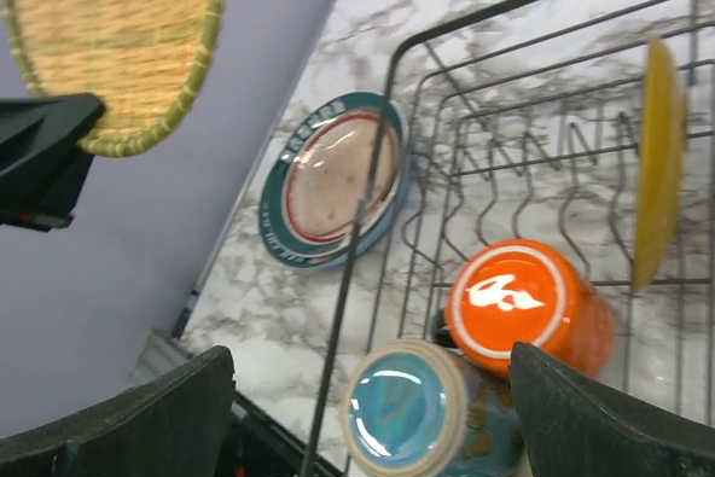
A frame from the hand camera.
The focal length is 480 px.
If y coordinates were measured upward from the bottom edge of the photo, which of the blue mug located at (428,422) or the orange mug located at (519,292) would have the smaller y? Return JSON.
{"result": "the blue mug"}
Would swinging the camera right bring the orange mug located at (519,292) closer to the middle of the image? Return JSON.
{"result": "yes"}
With x growing to the right, is centre_x minus the yellow plate located at (664,111)'s x greater than zero? Return JSON.
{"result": "no"}
